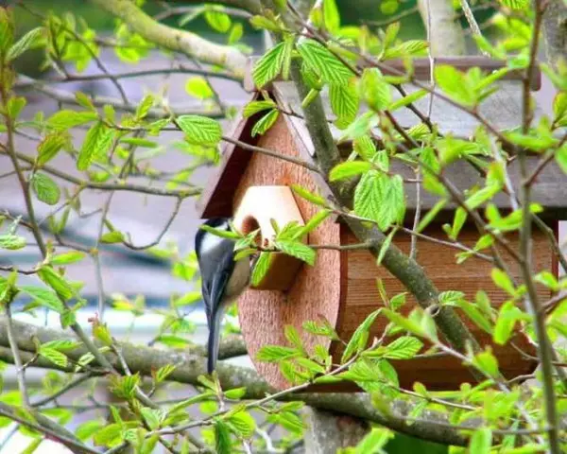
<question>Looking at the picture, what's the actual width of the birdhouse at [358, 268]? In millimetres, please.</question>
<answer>Edge to edge, the birdhouse at [358, 268] spans 232 millimetres.</answer>
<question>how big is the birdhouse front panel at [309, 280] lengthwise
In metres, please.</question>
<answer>At its longest, the birdhouse front panel at [309, 280] measures roughly 0.201 metres.</answer>
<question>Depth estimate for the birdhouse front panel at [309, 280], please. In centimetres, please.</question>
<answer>The depth of the birdhouse front panel at [309, 280] is 126.3 centimetres.</answer>
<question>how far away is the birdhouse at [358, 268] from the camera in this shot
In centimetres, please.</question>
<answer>The birdhouse at [358, 268] sits 119.2 centimetres from the camera.</answer>
